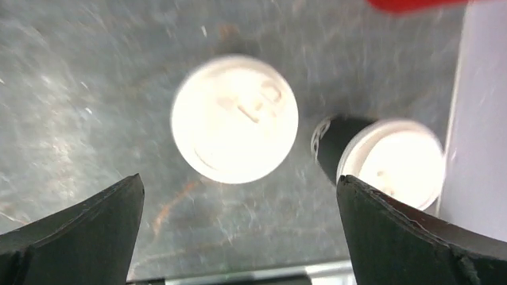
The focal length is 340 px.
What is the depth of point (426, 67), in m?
0.376
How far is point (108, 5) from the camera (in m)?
0.307
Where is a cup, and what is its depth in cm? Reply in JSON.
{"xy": [386, 151], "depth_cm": 26.2}
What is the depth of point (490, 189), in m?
0.397
